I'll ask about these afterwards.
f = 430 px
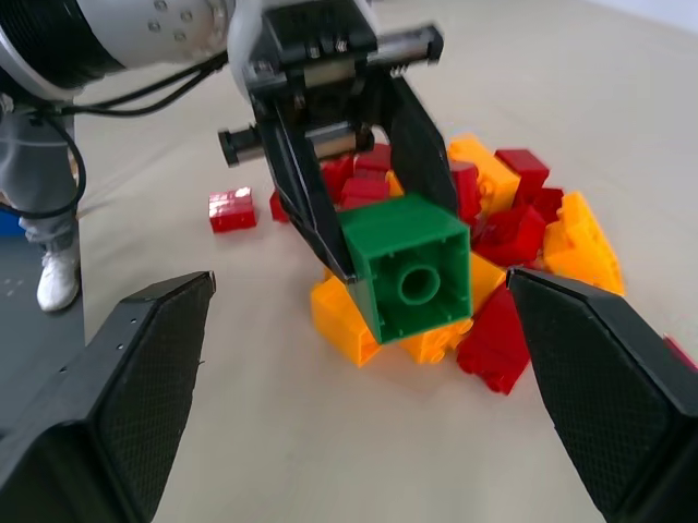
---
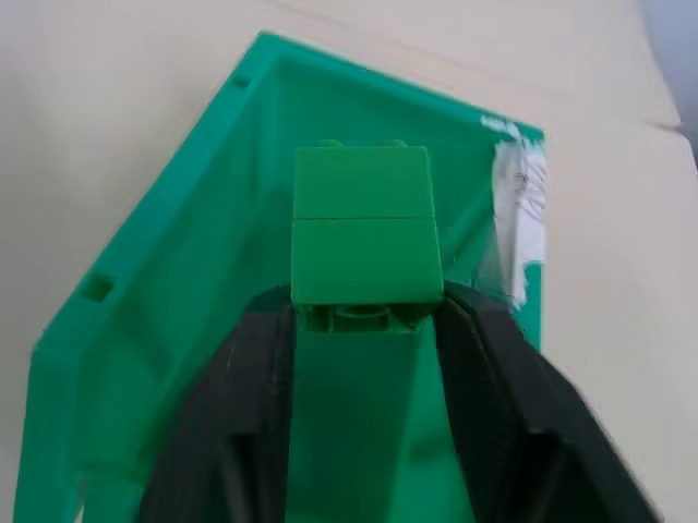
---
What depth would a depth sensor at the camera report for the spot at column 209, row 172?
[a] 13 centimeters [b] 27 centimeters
a
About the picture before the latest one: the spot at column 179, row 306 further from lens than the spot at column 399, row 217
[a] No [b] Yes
a
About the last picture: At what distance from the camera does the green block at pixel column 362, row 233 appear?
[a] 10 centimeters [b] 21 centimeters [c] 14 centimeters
a
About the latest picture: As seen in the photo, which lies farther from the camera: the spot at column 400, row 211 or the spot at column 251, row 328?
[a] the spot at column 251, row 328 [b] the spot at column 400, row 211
b
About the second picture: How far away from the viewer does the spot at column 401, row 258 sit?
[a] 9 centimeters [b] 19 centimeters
a
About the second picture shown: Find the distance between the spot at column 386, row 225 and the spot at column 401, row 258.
1 centimeter
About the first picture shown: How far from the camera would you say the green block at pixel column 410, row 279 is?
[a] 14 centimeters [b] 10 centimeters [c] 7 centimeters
a
